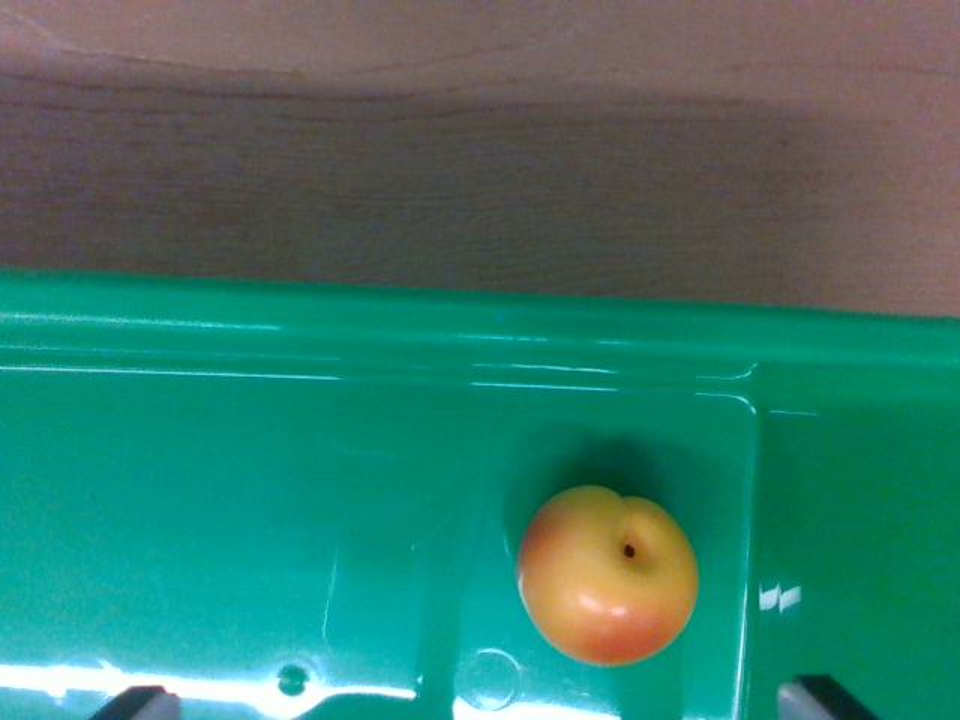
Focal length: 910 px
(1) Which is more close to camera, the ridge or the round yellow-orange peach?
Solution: The round yellow-orange peach
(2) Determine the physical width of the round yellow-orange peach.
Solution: 2.4in
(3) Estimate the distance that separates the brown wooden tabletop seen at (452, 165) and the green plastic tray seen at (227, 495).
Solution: 5.8in
